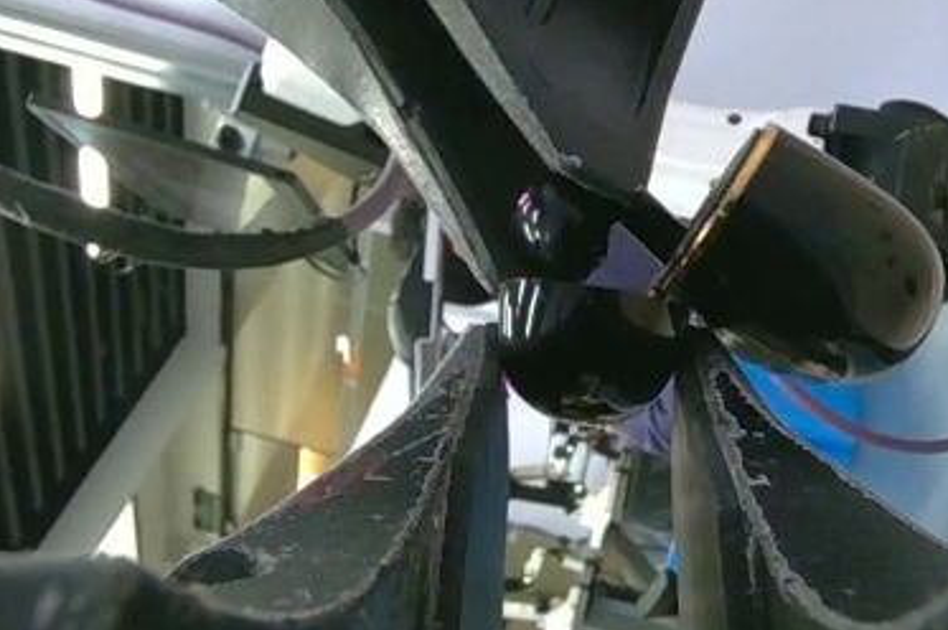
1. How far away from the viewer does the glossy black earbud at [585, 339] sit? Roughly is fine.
13 centimetres
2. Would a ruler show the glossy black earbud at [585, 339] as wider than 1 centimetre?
yes
